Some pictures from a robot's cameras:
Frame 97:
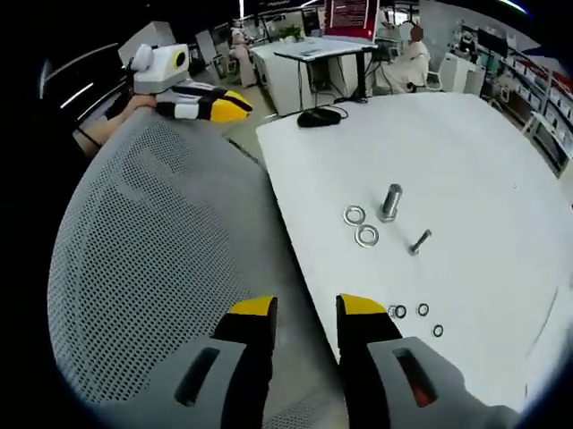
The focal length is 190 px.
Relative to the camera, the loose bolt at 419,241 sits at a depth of 8 inches.
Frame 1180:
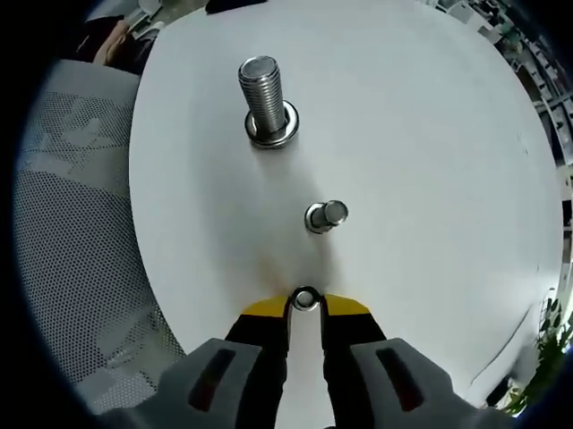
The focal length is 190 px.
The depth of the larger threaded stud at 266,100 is 3 inches.
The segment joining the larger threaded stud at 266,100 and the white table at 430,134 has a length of 6 inches.
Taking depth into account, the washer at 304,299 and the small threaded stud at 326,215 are 3 inches apart.
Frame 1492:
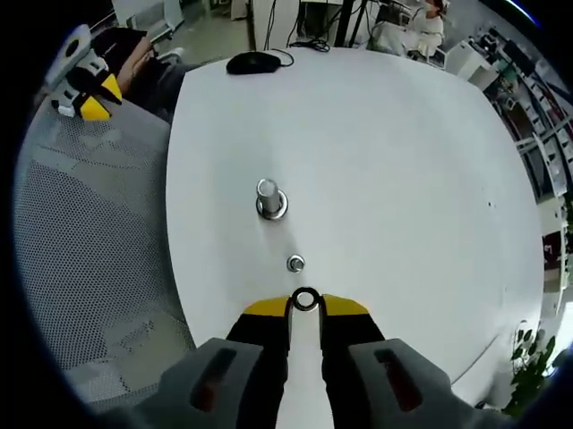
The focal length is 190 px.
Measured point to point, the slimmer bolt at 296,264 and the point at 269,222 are 2 inches apart.
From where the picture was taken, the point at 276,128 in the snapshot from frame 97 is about 19 inches away.
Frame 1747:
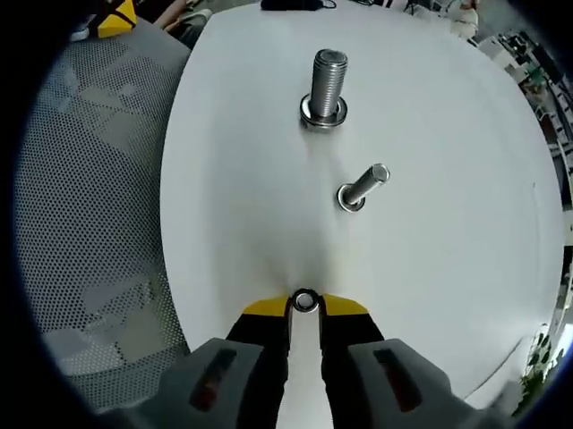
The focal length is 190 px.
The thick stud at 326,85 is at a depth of 4 inches.
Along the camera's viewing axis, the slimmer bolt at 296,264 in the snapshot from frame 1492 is 8 inches out.
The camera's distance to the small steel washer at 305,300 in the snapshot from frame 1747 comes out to 5 inches.
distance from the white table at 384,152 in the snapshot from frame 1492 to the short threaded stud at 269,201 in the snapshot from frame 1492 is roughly 8 inches
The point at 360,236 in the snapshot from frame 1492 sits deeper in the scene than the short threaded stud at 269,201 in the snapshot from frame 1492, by 2 inches.
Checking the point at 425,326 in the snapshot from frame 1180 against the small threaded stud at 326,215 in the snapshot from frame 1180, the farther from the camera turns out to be the point at 425,326 in the snapshot from frame 1180.
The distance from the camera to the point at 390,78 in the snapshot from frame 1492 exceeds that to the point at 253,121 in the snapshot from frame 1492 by 2 inches.
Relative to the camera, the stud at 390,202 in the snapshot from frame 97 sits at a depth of 9 inches.
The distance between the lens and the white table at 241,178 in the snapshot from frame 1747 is 5 inches.
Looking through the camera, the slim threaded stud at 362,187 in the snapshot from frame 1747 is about 4 inches away.
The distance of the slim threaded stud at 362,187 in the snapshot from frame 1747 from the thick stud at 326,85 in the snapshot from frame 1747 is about 3 inches.
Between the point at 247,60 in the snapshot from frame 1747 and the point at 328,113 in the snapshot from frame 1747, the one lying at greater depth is the point at 247,60 in the snapshot from frame 1747.
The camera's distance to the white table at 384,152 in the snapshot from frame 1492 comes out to 10 inches.
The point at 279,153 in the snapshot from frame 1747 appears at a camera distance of 5 inches.
